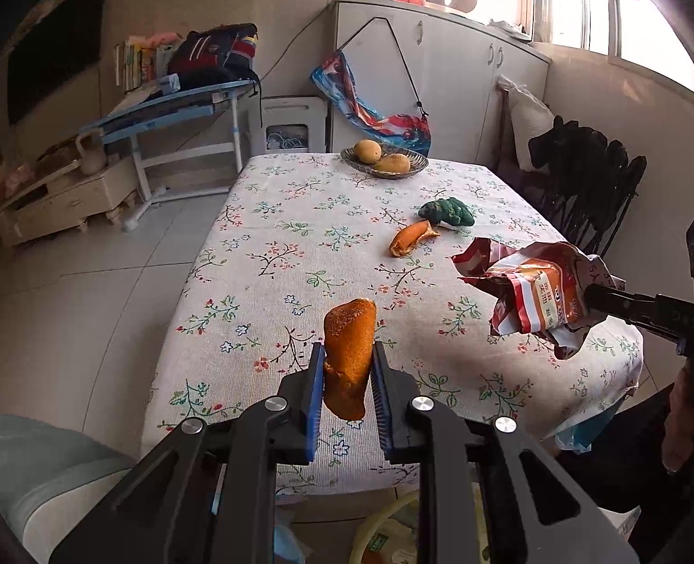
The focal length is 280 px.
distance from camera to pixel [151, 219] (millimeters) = 1119
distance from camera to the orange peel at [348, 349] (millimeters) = 111
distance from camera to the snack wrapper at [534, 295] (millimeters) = 129
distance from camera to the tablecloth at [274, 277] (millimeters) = 236
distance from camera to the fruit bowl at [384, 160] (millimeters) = 414
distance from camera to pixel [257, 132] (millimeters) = 1090
